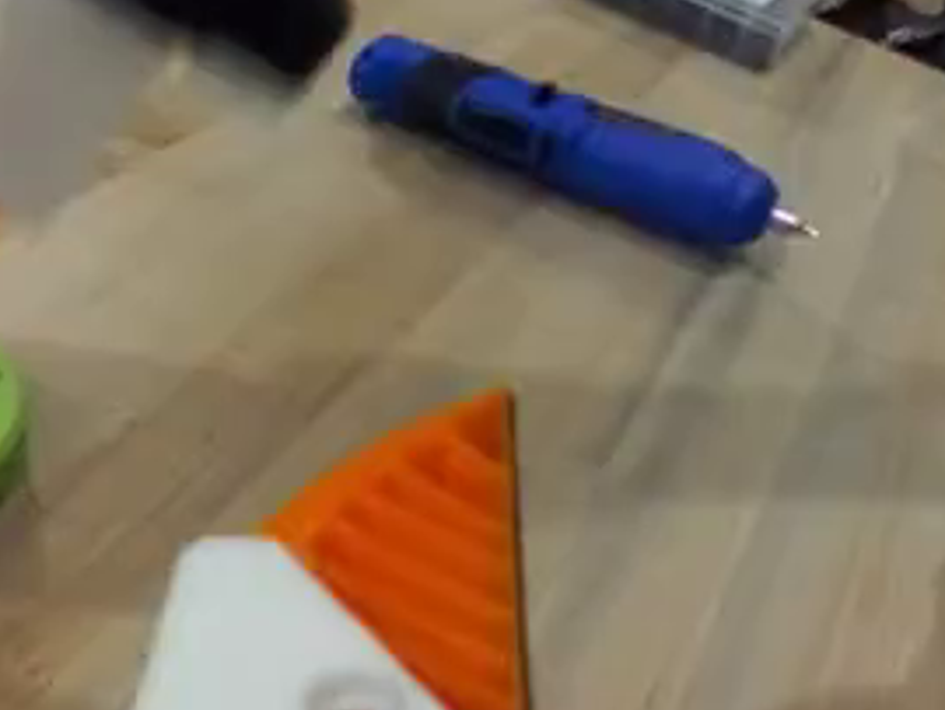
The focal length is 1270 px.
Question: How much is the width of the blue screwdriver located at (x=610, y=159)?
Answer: Approximately 4.2 cm.

